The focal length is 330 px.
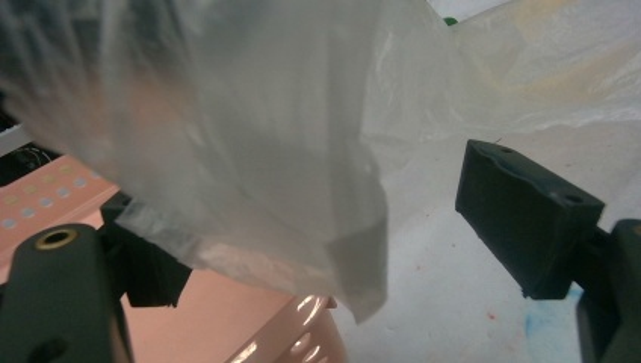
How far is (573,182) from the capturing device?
0.195 m

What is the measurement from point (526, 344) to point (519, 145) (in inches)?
5.30

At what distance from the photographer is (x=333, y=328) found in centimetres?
12.8

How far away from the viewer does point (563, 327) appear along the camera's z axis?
145mm

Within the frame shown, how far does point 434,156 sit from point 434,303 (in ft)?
0.364

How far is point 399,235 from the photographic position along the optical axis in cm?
20.1

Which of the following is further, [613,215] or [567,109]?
[567,109]

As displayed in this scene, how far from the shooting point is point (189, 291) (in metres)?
0.208

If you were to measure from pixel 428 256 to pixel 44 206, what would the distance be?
1.029 ft

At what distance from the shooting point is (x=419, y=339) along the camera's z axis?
0.157 metres

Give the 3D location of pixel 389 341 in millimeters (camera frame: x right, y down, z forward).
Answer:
(33, 78, 160)

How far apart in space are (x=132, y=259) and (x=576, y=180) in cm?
23.2

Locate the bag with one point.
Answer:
(287, 173)

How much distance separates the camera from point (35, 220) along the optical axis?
28.0cm

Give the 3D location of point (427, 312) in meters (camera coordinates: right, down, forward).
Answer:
(0.054, 0.066, 0.165)

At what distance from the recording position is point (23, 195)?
26.9 cm

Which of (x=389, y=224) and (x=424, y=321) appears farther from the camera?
(x=389, y=224)

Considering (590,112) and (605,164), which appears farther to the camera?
(590,112)
